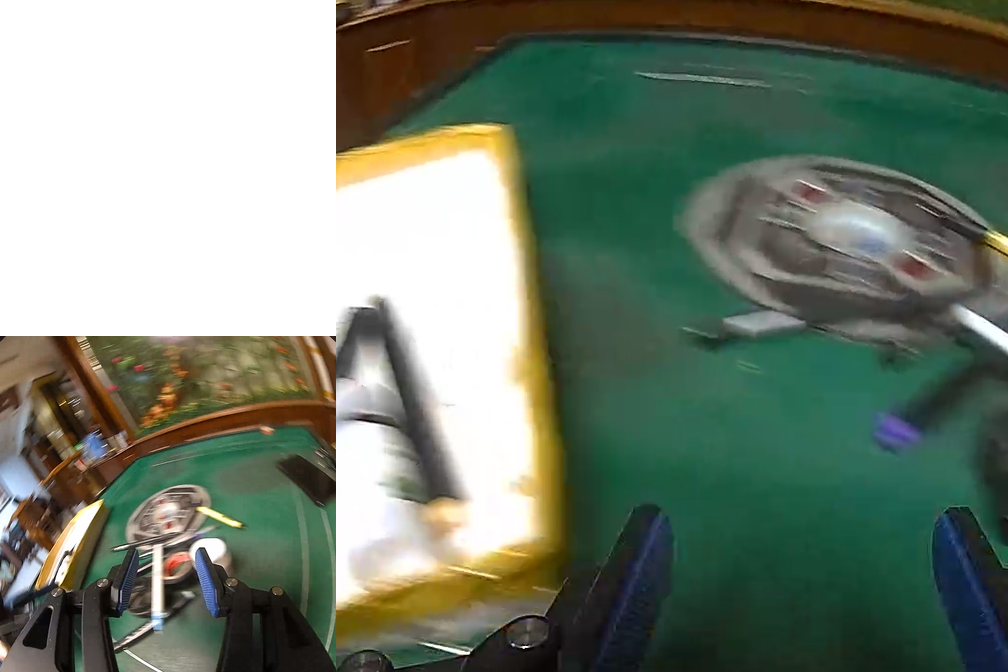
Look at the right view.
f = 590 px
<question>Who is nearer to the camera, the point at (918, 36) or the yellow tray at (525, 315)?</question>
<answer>the yellow tray at (525, 315)</answer>
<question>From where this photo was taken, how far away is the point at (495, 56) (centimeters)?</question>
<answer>approx. 63.0 centimeters</answer>
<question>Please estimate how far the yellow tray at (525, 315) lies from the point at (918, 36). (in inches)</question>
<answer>approx. 49.7 inches</answer>
